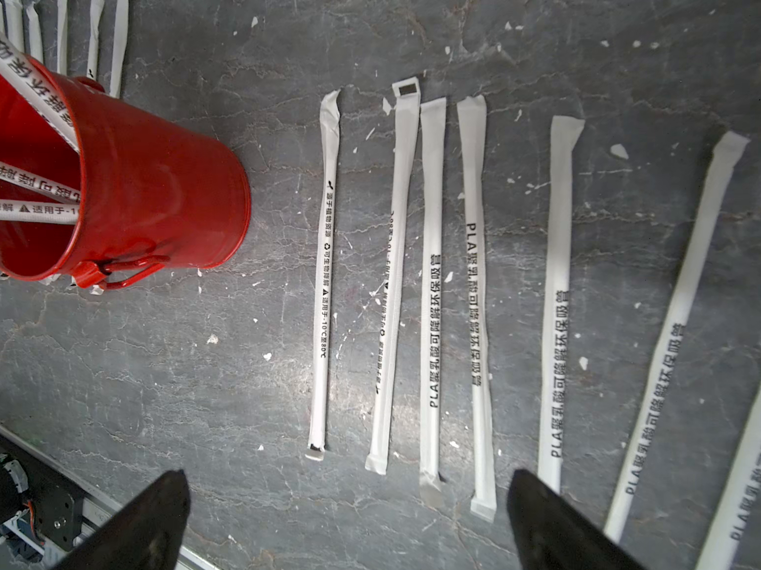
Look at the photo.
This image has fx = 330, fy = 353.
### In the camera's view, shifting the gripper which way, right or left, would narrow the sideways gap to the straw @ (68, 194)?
left

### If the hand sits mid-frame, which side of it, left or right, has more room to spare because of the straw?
right

